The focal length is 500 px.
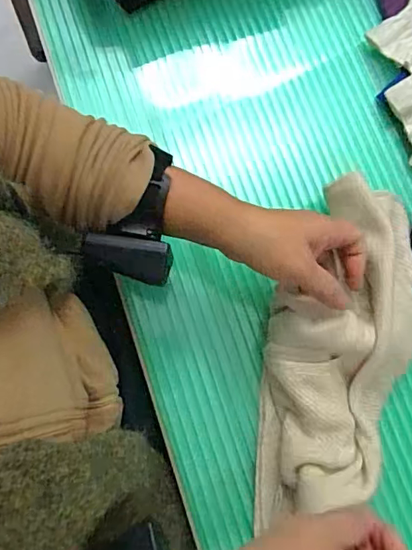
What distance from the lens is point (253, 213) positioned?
390mm

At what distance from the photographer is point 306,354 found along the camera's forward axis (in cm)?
43.9

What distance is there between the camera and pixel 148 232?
0.399 metres

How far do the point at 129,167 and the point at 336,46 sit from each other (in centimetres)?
31.8

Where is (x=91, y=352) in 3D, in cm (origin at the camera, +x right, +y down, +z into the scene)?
(-9.6, 6.2, 42.5)

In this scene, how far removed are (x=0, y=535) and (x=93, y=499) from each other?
0.098 metres

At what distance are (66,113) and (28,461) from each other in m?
0.251

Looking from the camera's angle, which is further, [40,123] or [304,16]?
[304,16]

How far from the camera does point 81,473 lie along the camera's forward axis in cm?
28.6

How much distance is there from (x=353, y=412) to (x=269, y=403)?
0.073 metres

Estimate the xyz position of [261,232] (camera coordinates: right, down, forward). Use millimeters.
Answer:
(42, -33, 381)

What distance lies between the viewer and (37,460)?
23.8 centimetres

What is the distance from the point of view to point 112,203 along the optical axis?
37.5 cm

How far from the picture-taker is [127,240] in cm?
39.3

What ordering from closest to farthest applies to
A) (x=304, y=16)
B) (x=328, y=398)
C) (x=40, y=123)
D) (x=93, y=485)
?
(x=93, y=485) < (x=40, y=123) < (x=328, y=398) < (x=304, y=16)

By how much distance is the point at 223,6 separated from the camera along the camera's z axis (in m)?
0.545

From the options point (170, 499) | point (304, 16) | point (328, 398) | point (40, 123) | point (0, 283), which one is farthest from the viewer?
point (304, 16)

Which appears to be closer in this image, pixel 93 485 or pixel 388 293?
pixel 93 485

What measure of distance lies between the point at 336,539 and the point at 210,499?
139mm

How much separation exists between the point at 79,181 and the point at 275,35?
32.5 centimetres

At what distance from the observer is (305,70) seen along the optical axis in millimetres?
555

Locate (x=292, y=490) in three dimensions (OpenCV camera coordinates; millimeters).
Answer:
(74, 184, 462)
